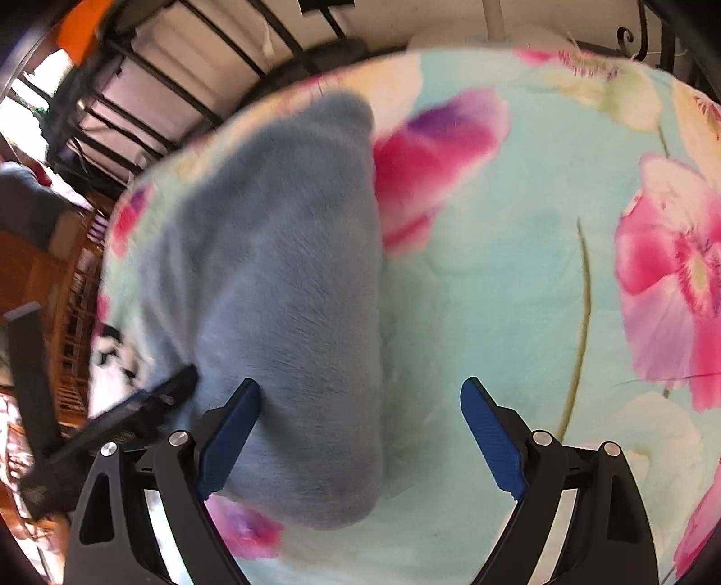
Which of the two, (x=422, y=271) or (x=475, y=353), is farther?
(x=422, y=271)

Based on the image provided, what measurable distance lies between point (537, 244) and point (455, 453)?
13.7cm

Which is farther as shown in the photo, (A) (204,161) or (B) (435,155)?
(A) (204,161)

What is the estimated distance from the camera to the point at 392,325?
0.16 meters

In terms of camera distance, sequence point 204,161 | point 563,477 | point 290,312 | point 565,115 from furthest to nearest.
point 204,161, point 565,115, point 290,312, point 563,477

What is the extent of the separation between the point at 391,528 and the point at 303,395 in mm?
116

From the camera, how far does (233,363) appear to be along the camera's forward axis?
4.58 inches

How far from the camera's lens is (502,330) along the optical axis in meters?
0.15

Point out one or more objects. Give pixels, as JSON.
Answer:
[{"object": "iron bed rails", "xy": [189, 90]}]

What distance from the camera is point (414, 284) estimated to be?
0.16 meters

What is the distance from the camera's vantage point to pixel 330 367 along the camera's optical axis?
11.3 cm

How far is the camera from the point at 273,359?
11.1cm

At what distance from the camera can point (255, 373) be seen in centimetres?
11.1

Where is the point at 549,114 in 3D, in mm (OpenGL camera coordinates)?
(151, 154, -145)

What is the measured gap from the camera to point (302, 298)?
115mm

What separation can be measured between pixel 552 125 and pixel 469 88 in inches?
3.18

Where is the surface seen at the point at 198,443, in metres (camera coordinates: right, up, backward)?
(-0.050, -0.042, -0.065)
